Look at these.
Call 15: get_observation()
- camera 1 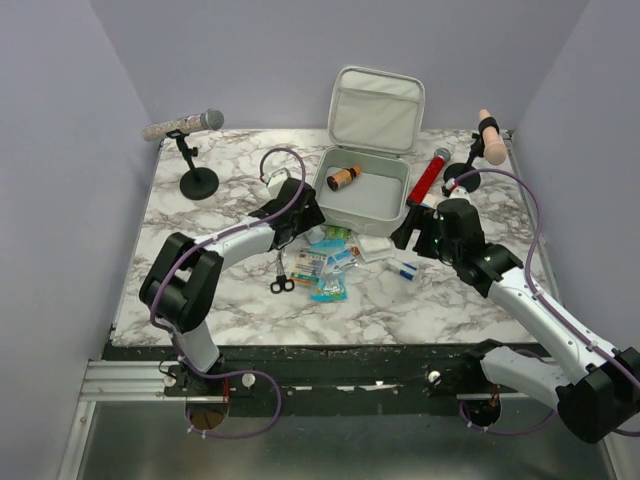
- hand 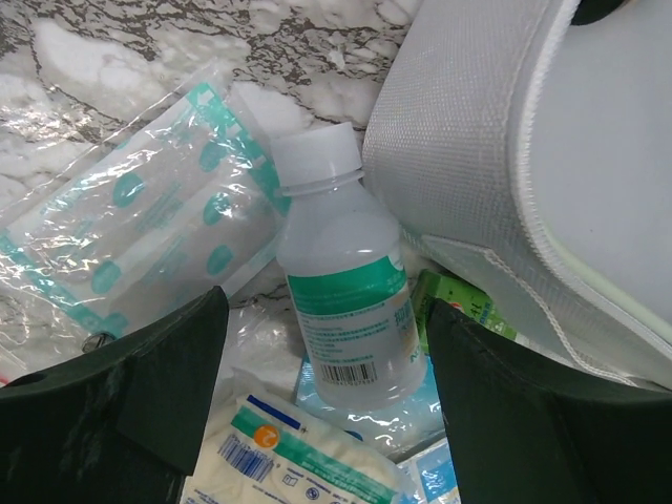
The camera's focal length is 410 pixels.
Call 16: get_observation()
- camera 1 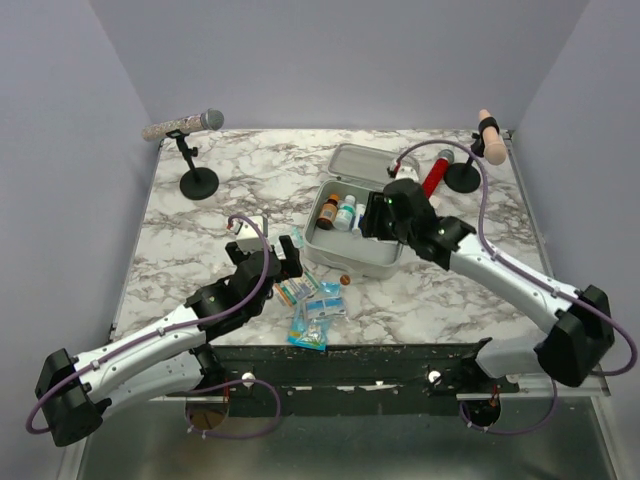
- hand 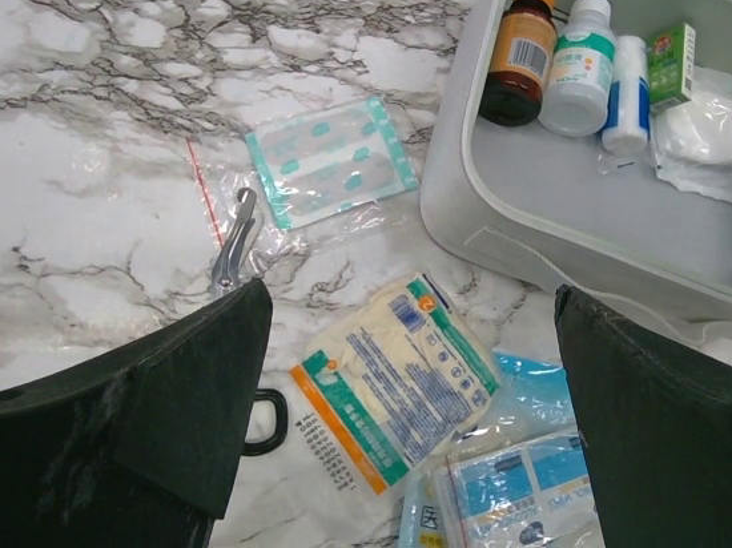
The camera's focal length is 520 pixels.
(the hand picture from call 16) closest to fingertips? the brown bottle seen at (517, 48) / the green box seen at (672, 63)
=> brown bottle
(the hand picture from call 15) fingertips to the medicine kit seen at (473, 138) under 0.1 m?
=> yes
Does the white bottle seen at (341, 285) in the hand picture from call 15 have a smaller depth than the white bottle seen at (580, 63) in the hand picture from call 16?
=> yes
